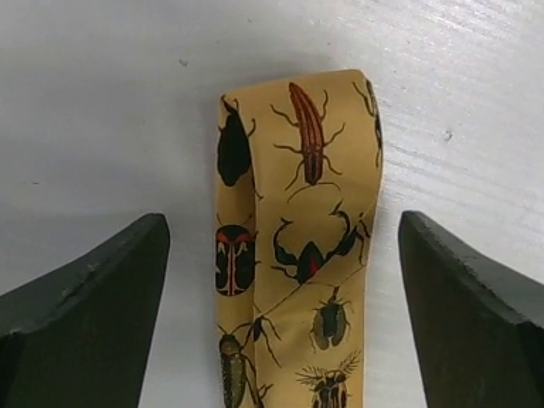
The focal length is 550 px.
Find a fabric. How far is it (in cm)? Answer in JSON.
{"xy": [301, 155], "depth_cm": 12.6}
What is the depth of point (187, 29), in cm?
14.4
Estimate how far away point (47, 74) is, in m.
0.14
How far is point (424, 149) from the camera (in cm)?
16.0
